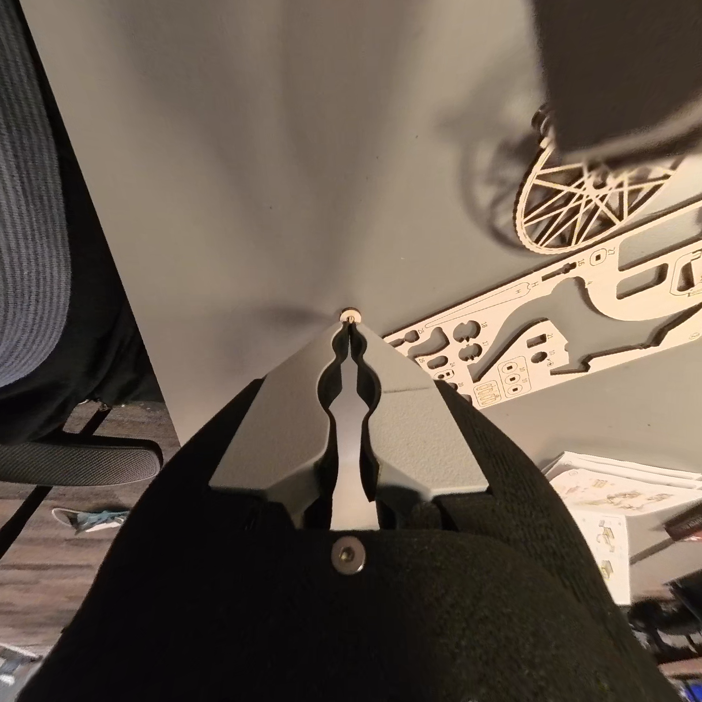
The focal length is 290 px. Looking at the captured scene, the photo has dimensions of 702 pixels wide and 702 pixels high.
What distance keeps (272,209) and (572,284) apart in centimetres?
15.2

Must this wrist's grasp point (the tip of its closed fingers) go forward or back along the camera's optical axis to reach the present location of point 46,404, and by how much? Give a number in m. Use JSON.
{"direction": "forward", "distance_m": 0.102}

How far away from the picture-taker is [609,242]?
0.136 meters

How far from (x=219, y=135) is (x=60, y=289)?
0.151 m

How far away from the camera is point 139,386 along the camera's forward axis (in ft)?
0.971

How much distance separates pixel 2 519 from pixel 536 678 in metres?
2.606

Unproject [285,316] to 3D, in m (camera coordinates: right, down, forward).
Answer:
(-0.035, -0.018, 0.158)

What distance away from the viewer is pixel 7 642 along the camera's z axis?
3172 millimetres

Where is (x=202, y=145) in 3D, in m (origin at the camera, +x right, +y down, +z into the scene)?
(-0.056, -0.077, 0.110)

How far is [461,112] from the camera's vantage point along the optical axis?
10.8cm

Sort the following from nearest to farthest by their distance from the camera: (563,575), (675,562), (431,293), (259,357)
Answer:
(563,575)
(431,293)
(259,357)
(675,562)

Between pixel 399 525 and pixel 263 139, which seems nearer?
pixel 399 525

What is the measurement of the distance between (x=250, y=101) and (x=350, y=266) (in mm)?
70

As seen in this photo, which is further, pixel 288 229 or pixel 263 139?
pixel 288 229

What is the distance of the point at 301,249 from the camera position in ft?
0.448

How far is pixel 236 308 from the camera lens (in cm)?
15.4

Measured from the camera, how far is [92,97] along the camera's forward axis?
0.331ft

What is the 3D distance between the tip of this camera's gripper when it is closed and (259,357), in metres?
0.061

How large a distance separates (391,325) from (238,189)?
0.317ft

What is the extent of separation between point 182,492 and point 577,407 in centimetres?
25.3

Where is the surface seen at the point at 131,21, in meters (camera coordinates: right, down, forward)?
(-0.068, -0.101, 0.090)

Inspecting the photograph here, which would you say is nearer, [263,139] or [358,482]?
[263,139]

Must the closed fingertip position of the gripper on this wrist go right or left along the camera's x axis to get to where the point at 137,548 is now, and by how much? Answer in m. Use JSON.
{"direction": "left", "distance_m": 0.039}

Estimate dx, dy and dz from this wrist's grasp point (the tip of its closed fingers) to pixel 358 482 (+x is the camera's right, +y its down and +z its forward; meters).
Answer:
(0.007, 0.133, 0.115)

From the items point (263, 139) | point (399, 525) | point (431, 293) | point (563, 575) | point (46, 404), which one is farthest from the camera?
point (46, 404)

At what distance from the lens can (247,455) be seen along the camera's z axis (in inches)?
2.83

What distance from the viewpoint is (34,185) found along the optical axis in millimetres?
149
